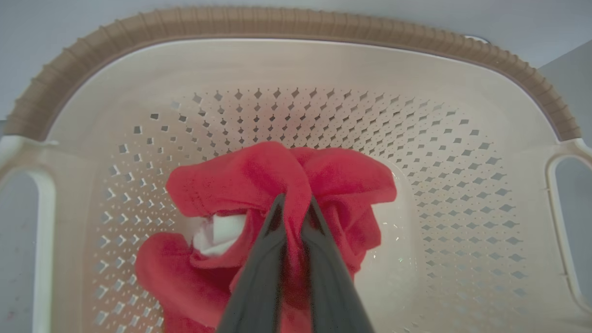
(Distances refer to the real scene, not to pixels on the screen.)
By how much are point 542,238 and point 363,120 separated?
0.435 feet

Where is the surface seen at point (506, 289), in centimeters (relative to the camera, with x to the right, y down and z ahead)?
(14.1, 8.2, 15.4)

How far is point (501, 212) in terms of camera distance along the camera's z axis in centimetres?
16.0

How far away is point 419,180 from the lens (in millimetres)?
214

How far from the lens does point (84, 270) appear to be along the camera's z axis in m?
0.130

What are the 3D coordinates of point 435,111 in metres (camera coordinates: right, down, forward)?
(0.098, -0.038, 0.164)

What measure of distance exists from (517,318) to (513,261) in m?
0.035

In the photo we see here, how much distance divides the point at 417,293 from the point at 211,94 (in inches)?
9.25

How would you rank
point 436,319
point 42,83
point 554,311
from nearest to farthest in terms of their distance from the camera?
1. point 42,83
2. point 554,311
3. point 436,319

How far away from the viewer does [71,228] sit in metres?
0.121

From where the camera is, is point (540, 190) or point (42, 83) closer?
point (42, 83)

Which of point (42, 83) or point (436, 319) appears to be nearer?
point (42, 83)

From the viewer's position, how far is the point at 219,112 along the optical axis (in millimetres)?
153

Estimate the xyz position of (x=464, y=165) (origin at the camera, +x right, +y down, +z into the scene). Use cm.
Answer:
(12.7, -0.1, 17.7)

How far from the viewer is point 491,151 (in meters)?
0.159

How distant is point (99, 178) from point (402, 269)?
255mm

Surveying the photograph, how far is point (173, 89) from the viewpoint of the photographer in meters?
0.129

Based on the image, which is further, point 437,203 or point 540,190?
point 437,203

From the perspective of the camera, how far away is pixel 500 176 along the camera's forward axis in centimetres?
15.9

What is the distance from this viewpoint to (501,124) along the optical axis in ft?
0.483

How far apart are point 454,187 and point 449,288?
81mm

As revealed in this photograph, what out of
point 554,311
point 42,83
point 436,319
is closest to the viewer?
point 42,83

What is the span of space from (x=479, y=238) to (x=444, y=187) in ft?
0.146
